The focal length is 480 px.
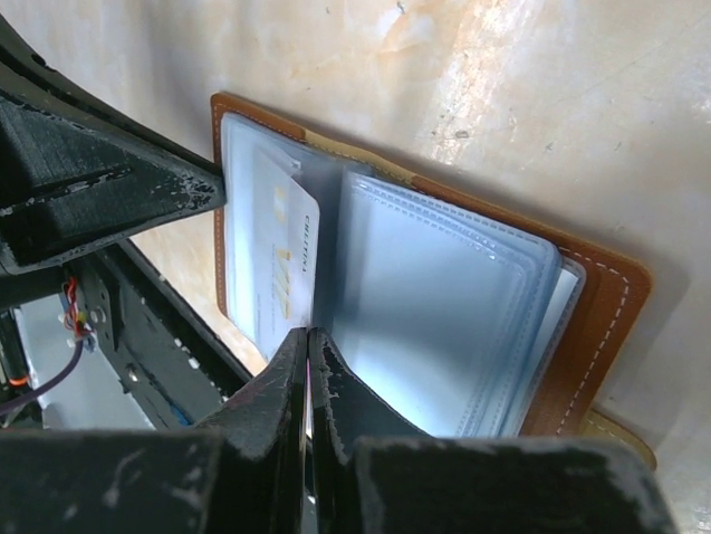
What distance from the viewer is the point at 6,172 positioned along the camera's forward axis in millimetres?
159

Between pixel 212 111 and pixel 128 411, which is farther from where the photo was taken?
pixel 128 411

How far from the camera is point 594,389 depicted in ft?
0.368

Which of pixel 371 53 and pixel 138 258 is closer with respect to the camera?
pixel 371 53

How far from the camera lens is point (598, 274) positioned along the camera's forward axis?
103mm

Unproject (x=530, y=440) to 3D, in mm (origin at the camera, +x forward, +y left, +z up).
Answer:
(34, -12, -12)

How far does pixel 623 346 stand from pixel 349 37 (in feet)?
0.342

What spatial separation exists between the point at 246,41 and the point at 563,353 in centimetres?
13.9

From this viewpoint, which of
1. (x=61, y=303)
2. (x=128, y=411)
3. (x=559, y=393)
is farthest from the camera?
(x=61, y=303)

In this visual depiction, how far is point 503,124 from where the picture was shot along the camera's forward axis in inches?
4.43

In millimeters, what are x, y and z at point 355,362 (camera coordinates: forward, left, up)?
(163, 0, -32)

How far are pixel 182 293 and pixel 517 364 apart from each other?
20.2 centimetres

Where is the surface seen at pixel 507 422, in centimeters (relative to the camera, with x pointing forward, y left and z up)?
(12.4, -3.8, -3.9)

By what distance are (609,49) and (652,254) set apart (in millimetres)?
41

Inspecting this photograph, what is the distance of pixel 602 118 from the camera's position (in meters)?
0.099

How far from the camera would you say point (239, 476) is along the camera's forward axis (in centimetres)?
3.9

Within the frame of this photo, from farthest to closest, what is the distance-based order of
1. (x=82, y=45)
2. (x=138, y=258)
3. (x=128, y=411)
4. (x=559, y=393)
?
(x=128, y=411), (x=138, y=258), (x=82, y=45), (x=559, y=393)

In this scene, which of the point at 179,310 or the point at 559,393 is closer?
the point at 559,393

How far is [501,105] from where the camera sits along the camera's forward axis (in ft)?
0.366

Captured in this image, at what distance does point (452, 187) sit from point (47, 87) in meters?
0.147

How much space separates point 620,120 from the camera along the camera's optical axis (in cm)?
9.7

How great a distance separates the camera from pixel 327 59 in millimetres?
142

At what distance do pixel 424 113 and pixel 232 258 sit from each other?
0.347 feet
